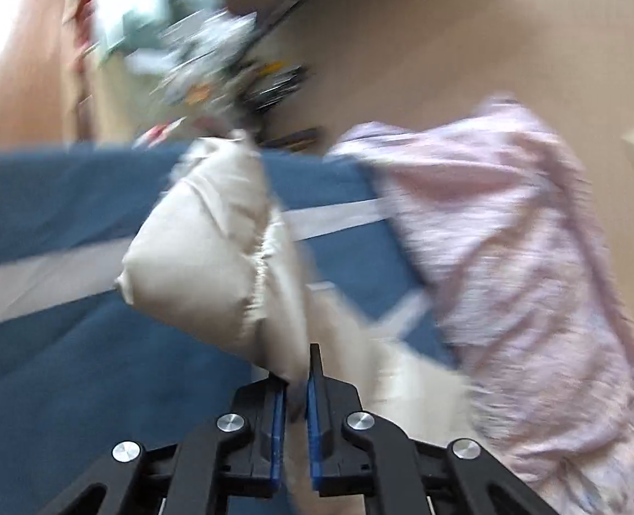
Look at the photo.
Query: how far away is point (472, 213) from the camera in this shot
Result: Roughly 40.2cm
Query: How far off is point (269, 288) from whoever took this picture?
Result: Roughly 10.2cm
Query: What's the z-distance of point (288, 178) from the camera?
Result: Roughly 29.4cm
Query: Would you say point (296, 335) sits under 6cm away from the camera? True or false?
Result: False
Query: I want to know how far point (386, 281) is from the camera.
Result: Roughly 36.1cm
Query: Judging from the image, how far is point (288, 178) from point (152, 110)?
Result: Roughly 61.3cm
